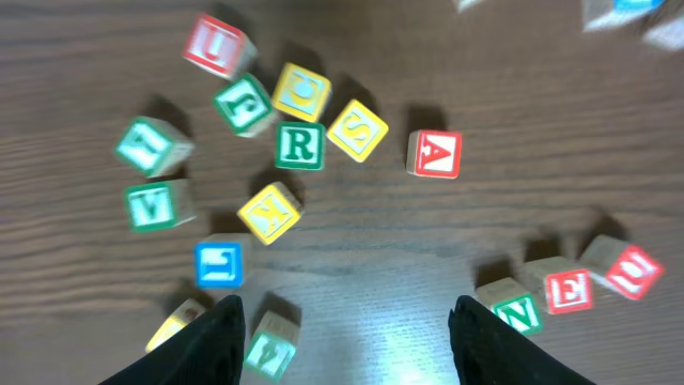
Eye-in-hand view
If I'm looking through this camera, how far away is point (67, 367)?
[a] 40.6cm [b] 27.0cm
b
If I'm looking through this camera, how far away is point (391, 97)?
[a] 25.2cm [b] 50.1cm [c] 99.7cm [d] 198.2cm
a
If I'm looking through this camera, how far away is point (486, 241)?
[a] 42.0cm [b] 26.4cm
b
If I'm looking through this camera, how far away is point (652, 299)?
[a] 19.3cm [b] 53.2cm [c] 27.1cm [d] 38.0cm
c
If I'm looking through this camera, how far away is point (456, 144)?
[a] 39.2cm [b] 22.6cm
b
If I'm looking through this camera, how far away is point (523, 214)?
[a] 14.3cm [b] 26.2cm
b
